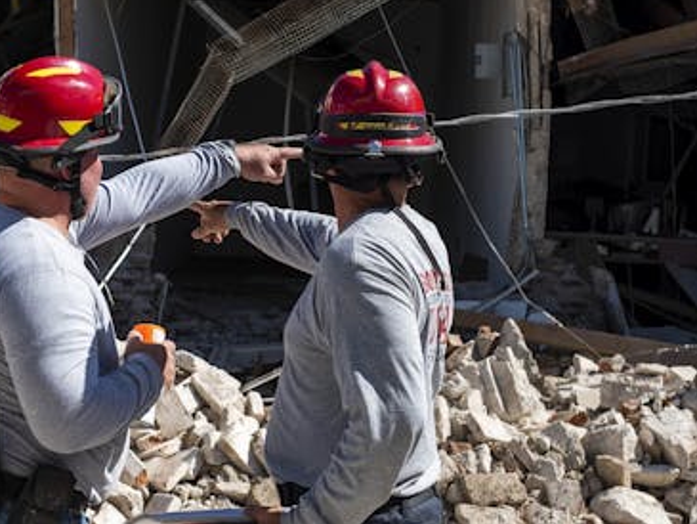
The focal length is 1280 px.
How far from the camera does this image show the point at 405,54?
14.4 meters

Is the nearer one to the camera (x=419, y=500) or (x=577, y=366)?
(x=419, y=500)

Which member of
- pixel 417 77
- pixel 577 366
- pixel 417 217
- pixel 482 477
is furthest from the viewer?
pixel 417 77

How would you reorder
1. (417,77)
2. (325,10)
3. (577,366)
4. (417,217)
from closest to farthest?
(417,217)
(577,366)
(325,10)
(417,77)

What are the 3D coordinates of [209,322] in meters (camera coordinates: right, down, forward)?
(-1.13, 0.49, 10.37)

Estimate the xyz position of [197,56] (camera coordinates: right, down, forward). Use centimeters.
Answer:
(-162, -221, 1360)

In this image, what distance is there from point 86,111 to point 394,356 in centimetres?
76

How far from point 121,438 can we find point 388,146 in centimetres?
79

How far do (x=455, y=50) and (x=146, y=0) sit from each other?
3.37 meters

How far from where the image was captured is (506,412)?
6413 millimetres

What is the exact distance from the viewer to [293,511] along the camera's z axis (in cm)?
244

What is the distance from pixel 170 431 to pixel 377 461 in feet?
12.4

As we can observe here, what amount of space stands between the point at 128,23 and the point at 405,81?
27.2 feet

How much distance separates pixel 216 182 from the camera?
326 centimetres

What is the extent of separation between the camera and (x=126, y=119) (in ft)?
34.4

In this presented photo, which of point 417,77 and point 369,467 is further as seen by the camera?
point 417,77

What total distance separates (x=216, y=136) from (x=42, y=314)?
39.8 feet

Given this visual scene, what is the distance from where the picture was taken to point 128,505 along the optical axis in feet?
18.0

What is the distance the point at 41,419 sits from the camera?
2.24m

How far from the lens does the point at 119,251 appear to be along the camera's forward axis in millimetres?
9046

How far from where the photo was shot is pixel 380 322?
7.84 ft

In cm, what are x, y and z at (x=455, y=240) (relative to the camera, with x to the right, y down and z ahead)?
(101, -21, 1233)
